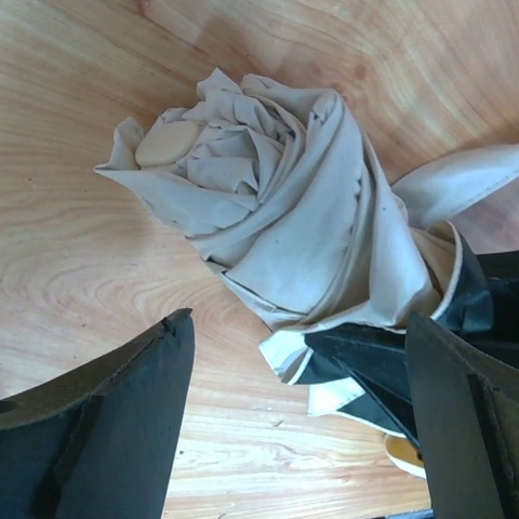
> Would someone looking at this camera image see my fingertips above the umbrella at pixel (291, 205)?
No.
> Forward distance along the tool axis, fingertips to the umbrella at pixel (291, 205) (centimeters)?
Roughly 1.6 centimeters ahead of the tips.
